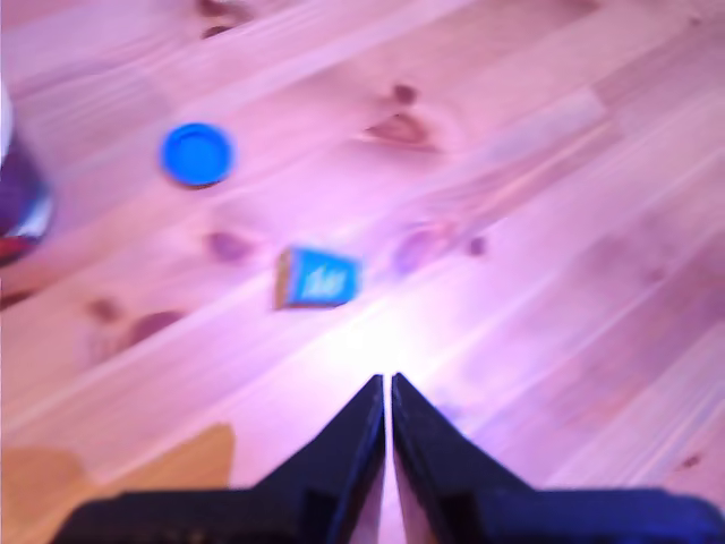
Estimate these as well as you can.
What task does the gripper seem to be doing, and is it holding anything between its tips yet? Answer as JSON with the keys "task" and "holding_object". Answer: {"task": "approaching small items, perhaps to pick one up", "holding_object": false}
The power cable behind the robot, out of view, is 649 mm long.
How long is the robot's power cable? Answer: The power cable is 649 mm long.
Let's figure out how wide the round blue disc @ (x=196, y=153) is. (Unit: centimeters) No need to be exact. Leave out the unit. Answer: 4
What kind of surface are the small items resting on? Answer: They are resting on a surface of light wooden planks with dark knots.
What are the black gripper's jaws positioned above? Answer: The black gripper's jaws are above a wooden surface.
